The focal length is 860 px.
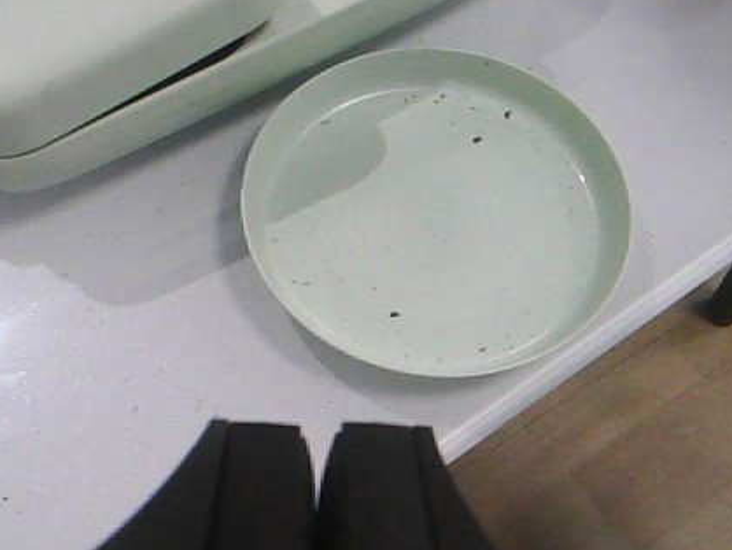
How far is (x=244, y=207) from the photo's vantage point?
400 mm

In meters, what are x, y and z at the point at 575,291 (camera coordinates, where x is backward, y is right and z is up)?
(-0.409, 0.098, -0.008)

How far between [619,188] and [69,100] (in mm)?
257

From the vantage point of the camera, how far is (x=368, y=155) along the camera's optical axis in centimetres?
44.1

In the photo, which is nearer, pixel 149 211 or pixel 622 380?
pixel 149 211

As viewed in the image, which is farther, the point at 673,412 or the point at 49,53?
the point at 673,412

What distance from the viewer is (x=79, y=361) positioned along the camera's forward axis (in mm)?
382

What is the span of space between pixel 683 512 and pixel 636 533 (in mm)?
75

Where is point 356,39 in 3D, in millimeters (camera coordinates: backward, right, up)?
(-444, -5, 121)

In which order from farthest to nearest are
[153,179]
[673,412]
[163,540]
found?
[673,412] → [153,179] → [163,540]

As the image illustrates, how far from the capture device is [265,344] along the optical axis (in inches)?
15.44

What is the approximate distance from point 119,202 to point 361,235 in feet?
0.398

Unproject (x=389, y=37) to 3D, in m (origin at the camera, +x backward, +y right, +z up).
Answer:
(-0.483, 0.013, 0.132)

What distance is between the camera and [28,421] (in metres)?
0.367

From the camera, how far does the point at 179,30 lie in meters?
0.360

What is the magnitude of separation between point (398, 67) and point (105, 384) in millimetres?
221

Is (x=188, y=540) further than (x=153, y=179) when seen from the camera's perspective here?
No

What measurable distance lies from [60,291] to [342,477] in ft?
1.082

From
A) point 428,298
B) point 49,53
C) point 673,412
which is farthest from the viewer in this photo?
point 673,412

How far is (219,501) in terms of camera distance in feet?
0.307

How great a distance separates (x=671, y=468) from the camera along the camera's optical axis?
120.9cm

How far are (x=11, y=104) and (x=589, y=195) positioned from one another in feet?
0.892

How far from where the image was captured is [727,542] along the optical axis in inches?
46.08
